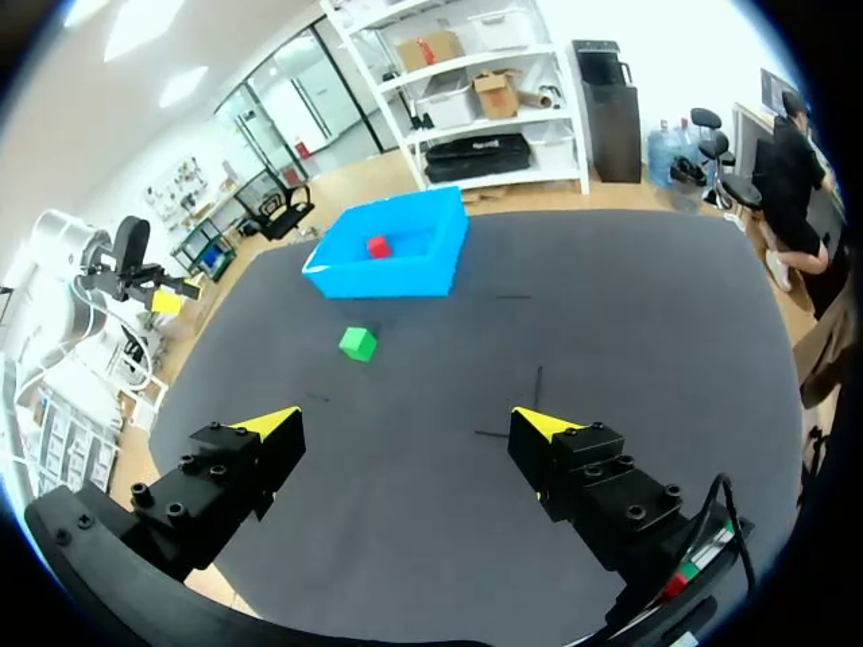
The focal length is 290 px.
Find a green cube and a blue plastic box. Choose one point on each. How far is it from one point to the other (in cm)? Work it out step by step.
Green cube: pixel (358, 343), depth ≈ 34.0 cm
Blue plastic box: pixel (424, 225), depth ≈ 46.9 cm
Offset across the image ≈ 20.3 cm
Depth offset = 46.9 - 34.0 = 12.9 cm
Distance = √(offset across the image² + depth offset²) = √(20.3² + 12.9²) = 24.1 cm
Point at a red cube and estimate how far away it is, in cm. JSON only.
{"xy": [379, 248], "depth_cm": 45.2}
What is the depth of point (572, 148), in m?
1.284
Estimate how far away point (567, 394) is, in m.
0.233
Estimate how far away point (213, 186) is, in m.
3.291
